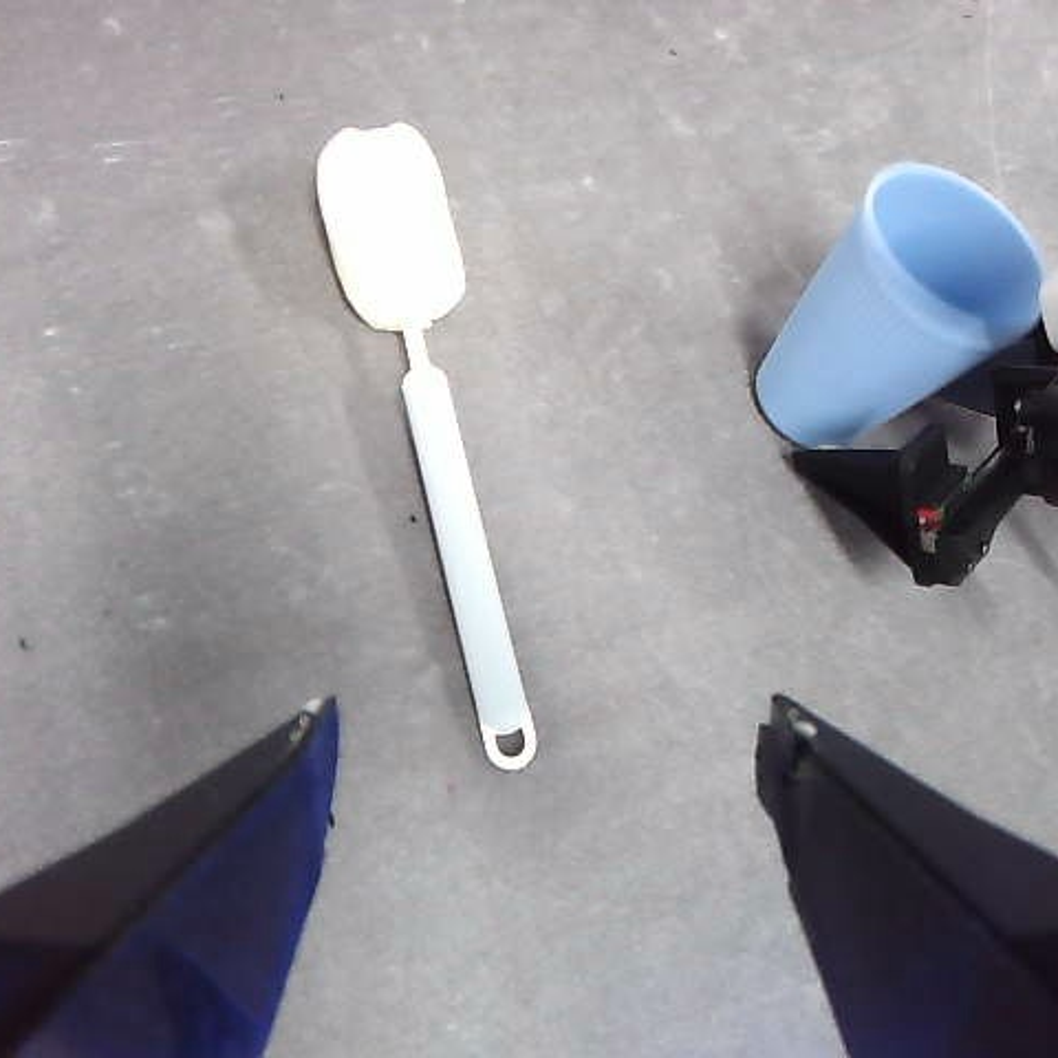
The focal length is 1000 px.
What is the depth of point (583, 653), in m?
0.40
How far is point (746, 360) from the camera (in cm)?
48.6
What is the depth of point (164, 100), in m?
0.48
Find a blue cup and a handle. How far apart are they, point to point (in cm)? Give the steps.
Blue cup: pixel (935, 314), depth ~ 36.3 cm
Handle: pixel (503, 715), depth ~ 37.1 cm
Difference across the image ~ 21.5 cm
Depth difference = 37.1 - 36.3 = 0.8 cm
Straight-line distance = sqrt(difference across the image**2 + depth difference**2) = sqrt(21.5**2 + 0.8**2) = 21.5 cm
